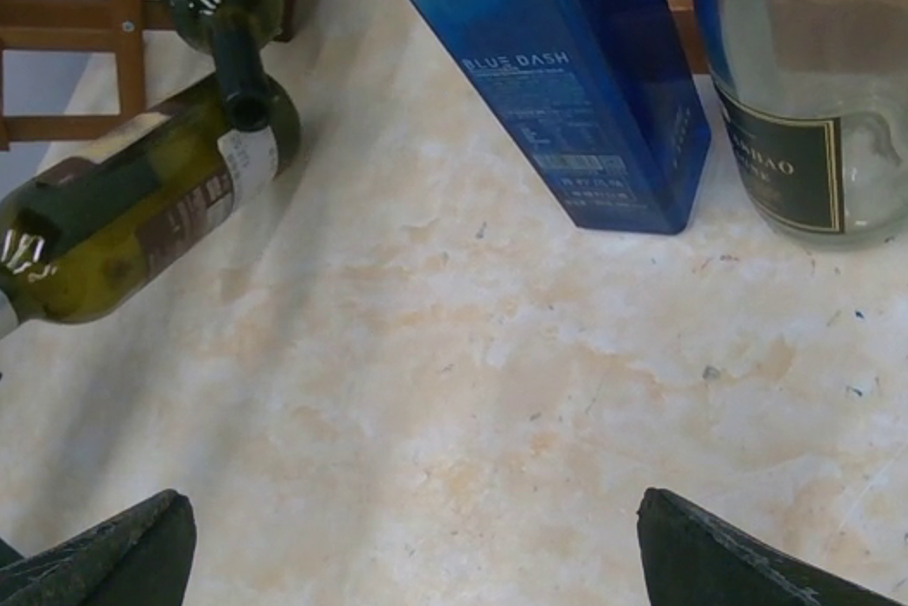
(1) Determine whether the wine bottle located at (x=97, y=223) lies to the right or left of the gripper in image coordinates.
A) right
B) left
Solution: B
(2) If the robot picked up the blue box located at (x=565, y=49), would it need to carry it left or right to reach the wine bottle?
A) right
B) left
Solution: B
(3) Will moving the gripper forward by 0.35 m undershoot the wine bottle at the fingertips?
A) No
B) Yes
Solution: A
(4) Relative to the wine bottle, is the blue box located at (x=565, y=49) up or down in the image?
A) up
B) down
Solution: A
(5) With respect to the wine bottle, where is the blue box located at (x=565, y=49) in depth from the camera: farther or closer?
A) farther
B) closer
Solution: B
